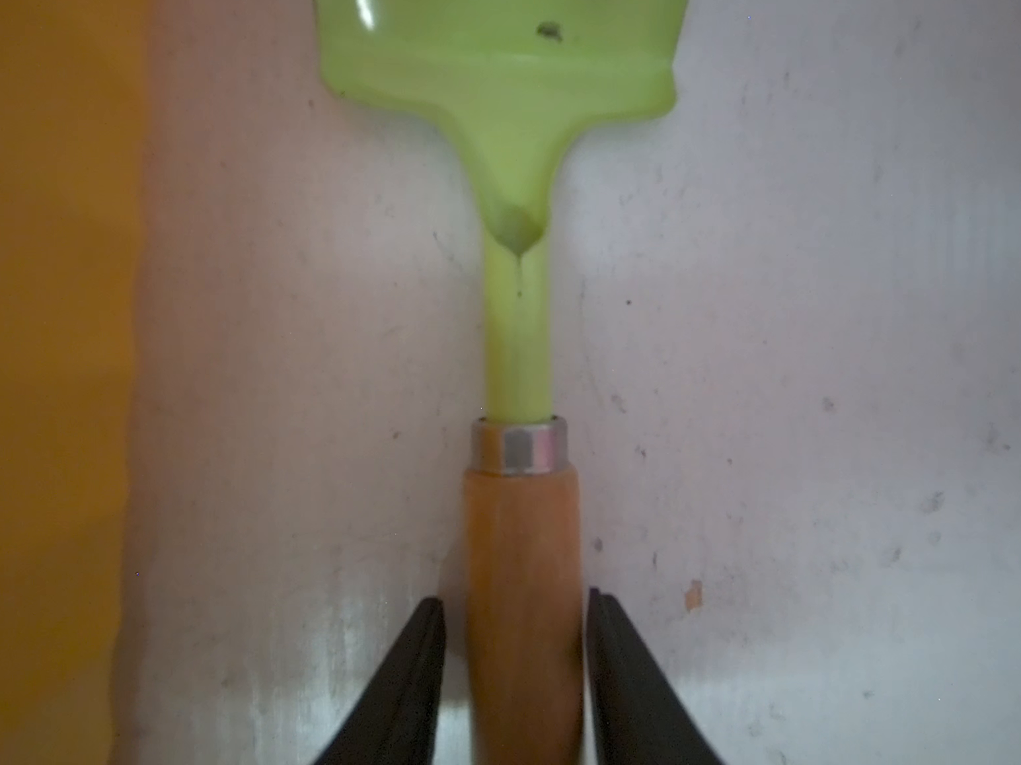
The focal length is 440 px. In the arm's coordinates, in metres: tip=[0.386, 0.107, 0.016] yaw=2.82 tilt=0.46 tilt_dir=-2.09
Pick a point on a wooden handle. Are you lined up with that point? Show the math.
Wooden handle: at (520, 520)
Where the gripper would land: (525, 621)
Gap right in the image: about -0.002 m
Gap up in the image: about 0.026 m
Image right, in the arm's axes = (cos(yaw), sin(yaw)) = (cos(2.82), sin(2.82)) = (-0.949, 0.316)
Image up, in the arm's axes = (-sin(yaw), cos(yaw)) = (-0.316, -0.949)
Move = gap right * image right + gap up * image up = -0.002 * (-0.949, 0.316) + 0.026 * (-0.316, -0.949) = (-0.006, -0.025) m
Target = tip + move = (0.386, 0.107) + (-0.006, -0.025) = (0.380, 0.082) m
Distance to move = sqrt((-0.006)^2 + (-0.025)^2) = 0.026 m
Lined up (within 0.02 m)? 0.026 >= 0.02, so no
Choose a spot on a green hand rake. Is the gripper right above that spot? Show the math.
Green hand rake: at (516, 178)
Where the gripper would land: (525, 621)
Gap right in the image: about -0.003 m
Gap up in the image: about 0.084 m
Image right, in the arm's axes = (cos(yaw), sin(yaw)) = (cos(2.82), sin(2.82)) = (-0.949, 0.316)
Image up, in the arm's axes = (-sin(yaw), cos(yaw)) = (-0.316, -0.949)
Move = gap right * image right + gap up * image up = -0.003 * (-0.949, 0.316) + 0.084 * (-0.316, -0.949) = (-0.024, -0.081) m
Target = tip + move = (0.386, 0.107) + (-0.024, -0.081) = (0.362, 0.026) m
Distance to move = sqrt((-0.024)^2 + (-0.081)^2) = 0.084 m
Lined up (within 0.02 m)? 0.084 >= 0.02, so no
